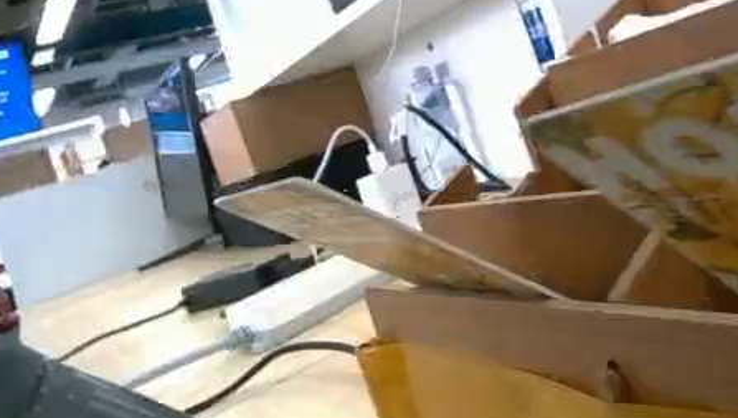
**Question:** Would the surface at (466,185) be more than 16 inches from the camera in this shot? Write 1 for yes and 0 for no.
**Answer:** 0

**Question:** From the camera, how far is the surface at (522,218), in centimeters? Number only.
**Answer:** 17.1

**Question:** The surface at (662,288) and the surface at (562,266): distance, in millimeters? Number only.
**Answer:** 46

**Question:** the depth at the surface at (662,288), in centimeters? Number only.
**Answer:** 12.0

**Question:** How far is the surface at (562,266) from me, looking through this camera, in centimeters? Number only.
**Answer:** 16.6

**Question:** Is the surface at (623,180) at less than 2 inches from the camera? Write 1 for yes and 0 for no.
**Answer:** 0

